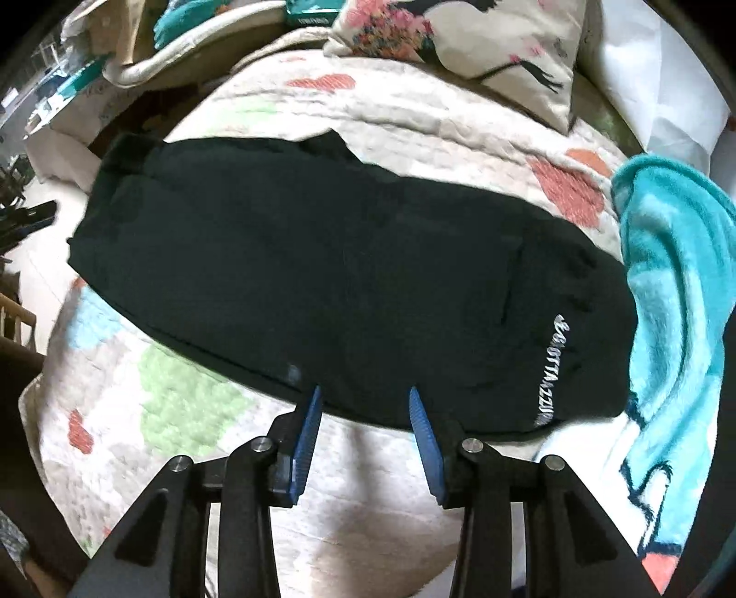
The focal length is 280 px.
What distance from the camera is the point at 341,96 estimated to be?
24.4cm

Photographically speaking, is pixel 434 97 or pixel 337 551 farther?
pixel 434 97

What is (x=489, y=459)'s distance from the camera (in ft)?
0.219

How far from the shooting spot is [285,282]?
0.589 feet

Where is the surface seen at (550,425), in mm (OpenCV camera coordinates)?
(122, 71, 146)

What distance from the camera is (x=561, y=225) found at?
0.476 feet

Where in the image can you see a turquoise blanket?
(676, 285)

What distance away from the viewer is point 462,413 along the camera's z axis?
14.9 cm

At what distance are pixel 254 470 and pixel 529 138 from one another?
349mm

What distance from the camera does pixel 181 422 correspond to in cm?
15.0

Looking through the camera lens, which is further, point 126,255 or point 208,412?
point 126,255

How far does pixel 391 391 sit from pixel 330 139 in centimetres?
20.0

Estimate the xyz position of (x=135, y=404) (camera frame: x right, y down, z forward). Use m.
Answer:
(-0.168, 0.064, 0.150)

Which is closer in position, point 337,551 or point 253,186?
point 337,551

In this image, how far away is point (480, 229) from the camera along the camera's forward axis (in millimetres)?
165

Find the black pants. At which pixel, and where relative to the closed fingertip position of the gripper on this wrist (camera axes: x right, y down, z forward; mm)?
(331, 276), offset (-22, -62, 52)

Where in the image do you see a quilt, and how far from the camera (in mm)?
(193, 405), 156 mm

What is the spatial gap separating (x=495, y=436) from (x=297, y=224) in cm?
19.6

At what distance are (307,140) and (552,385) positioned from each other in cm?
25.6

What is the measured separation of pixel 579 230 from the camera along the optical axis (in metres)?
0.144
